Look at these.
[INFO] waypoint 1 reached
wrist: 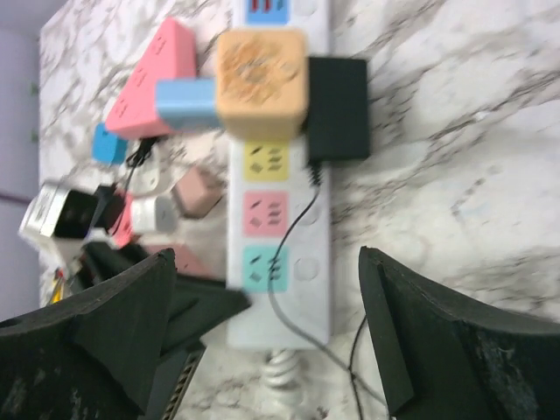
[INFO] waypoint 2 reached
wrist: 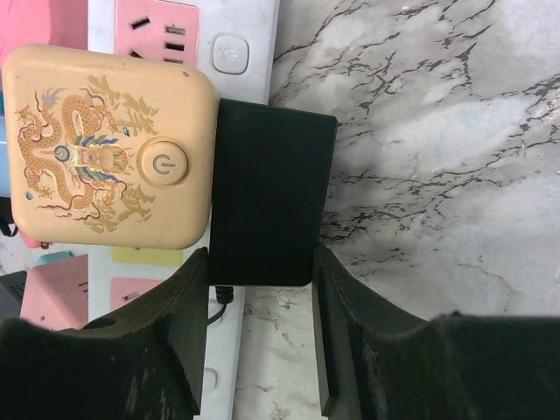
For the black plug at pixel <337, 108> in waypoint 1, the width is 39 millimeters.
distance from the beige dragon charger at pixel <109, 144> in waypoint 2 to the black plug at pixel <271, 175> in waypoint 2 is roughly 56 millimeters
